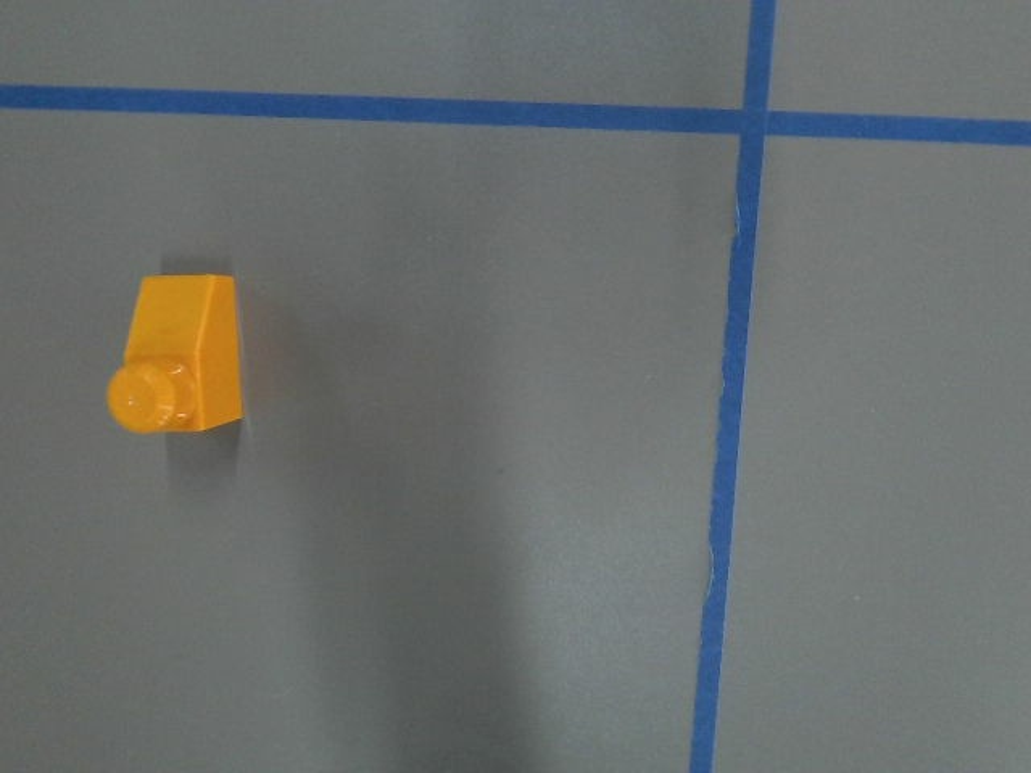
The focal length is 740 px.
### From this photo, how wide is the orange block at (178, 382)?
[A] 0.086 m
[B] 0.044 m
[B]

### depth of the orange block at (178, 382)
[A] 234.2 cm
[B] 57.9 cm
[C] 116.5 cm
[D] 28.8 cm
[D]

